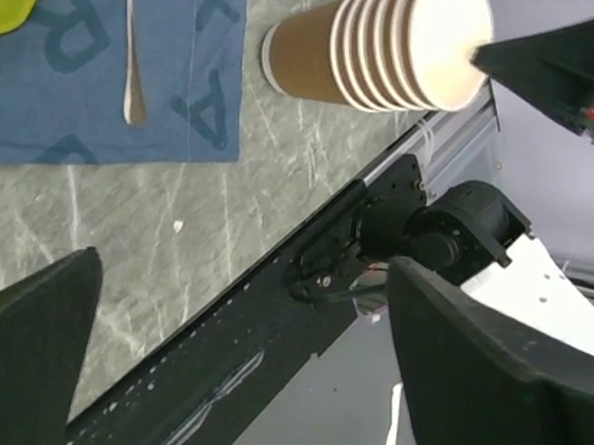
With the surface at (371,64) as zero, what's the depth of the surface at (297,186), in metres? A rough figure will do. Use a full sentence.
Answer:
The surface at (297,186) is more remote from the camera than the surface at (371,64) by 0.15 m.
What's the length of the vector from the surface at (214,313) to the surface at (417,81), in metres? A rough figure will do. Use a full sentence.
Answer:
From the surface at (214,313) to the surface at (417,81) it is 0.25 m.
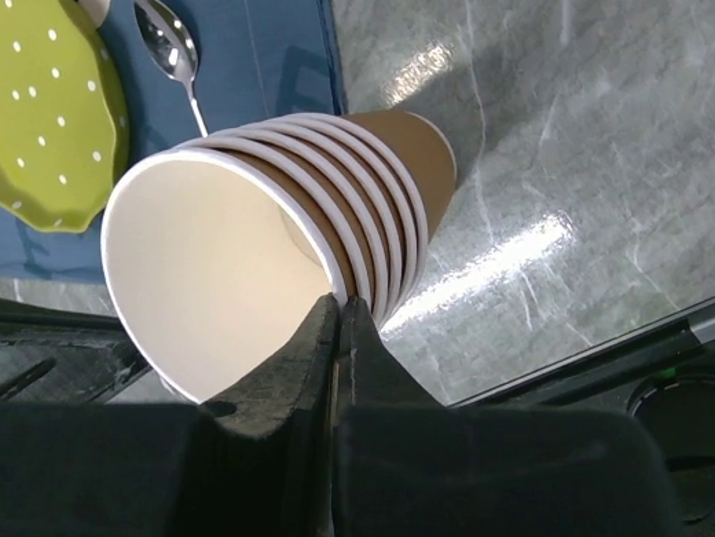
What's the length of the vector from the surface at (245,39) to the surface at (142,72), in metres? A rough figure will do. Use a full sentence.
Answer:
From the surface at (245,39) to the surface at (142,72) it is 0.09 m.
